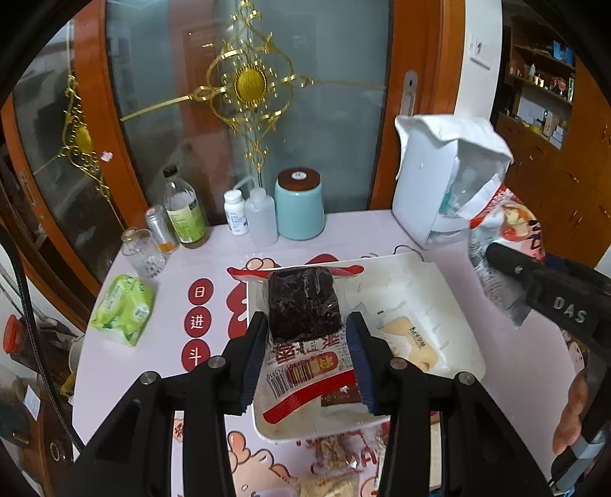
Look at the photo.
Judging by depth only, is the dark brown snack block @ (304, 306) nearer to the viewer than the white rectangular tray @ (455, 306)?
Yep
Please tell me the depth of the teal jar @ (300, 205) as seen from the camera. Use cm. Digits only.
46
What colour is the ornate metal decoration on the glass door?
Gold
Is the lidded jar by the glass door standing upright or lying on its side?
The jar is standing upright.
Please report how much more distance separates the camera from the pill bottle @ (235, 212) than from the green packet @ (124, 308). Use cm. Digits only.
14
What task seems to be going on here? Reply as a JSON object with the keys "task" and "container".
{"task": "moving packaged food with grippers", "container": "white tray"}
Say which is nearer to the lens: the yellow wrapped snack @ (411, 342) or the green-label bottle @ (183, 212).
yellow wrapped snack
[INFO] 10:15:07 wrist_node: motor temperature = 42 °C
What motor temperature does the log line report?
The log line reports a motor temperature of 42 °C.
